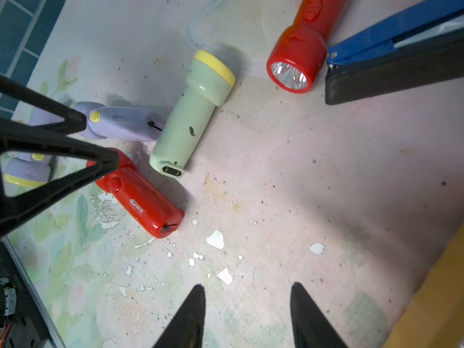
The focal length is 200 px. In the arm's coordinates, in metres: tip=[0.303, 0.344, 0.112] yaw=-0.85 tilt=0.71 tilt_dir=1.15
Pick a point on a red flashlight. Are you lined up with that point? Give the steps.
Red flashlight: pixel (299, 53)
Spot straight below the gripper: (278, 255)
Offset right in the picture ≈ 0.028 m
Offset up in the picture ≈ 0.153 m
Picture right, in the arm's axes = (cos(yaw), sin(yaw)) = (cos(-0.85), sin(-0.85)) = (0.660, -0.751)
Picture up, in the arm's axes = (-sin(yaw), cos(yaw)) = (0.751, 0.660)
Move = offset right · picture right + offset up · picture up = 0.028 · (0.660, -0.751) + 0.153 · (0.751, 0.660) = (0.133, 0.080) m
Target = tip + move = (0.303, 0.344) + (0.133, 0.080) = (0.436, 0.424) m
Distance to move = √(0.133² + 0.080²) = 0.155 m
Lined up (within 0.02 m)? 0.155 ≥ 0.02, so no
